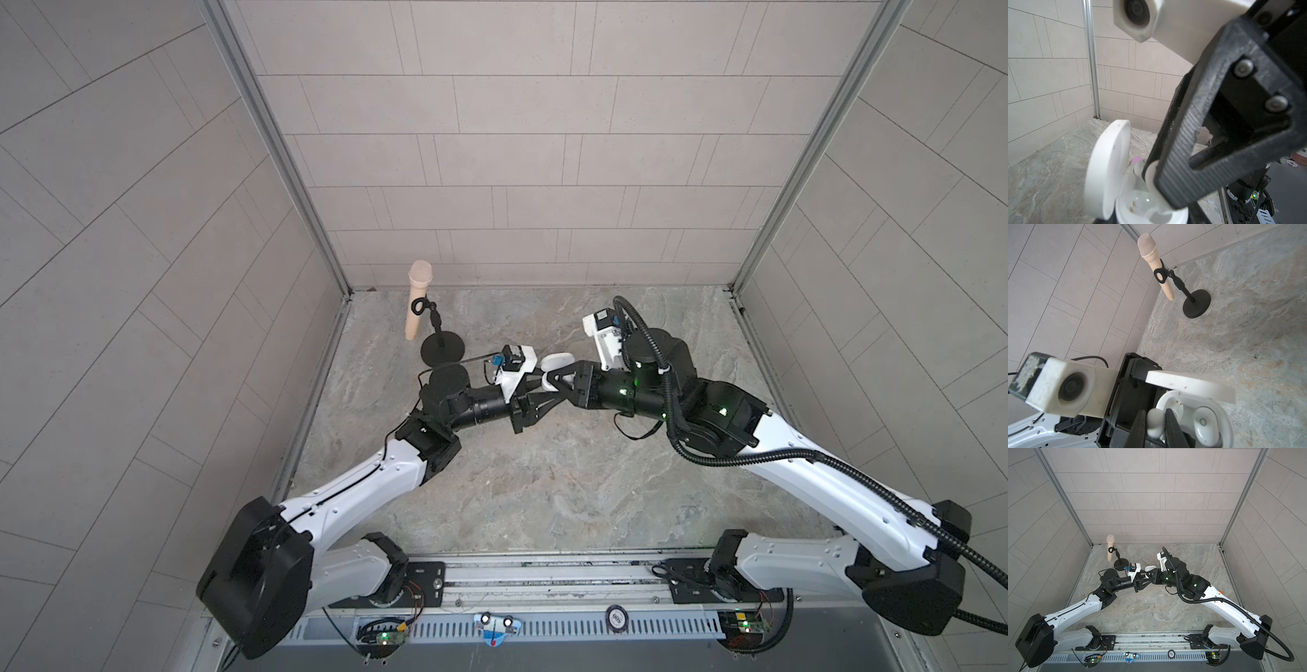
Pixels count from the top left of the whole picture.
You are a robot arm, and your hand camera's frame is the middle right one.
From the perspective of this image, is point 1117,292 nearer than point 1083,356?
No

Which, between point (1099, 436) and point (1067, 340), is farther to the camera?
point (1067, 340)

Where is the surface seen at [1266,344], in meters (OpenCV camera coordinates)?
(0.274, 0.021, 0.326)

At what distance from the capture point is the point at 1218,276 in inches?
19.91

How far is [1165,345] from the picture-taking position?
57.0cm

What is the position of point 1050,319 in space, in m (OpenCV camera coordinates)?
(-0.456, -0.065, 0.525)

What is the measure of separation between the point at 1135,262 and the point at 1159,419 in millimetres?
780

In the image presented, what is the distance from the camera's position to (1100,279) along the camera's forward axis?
626 mm

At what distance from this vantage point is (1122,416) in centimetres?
13.0

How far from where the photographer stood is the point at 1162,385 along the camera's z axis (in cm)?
9.8

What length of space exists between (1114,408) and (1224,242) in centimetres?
65.8

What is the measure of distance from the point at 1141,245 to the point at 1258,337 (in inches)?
15.12

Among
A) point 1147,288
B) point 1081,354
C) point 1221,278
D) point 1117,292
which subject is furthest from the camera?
point 1147,288

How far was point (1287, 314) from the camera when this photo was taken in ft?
1.052

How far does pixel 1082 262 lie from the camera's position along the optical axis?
0.573m

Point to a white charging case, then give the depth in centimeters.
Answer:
(1224,415), 8.5 centimeters

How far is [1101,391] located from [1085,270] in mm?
625

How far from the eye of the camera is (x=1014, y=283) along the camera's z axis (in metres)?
0.451
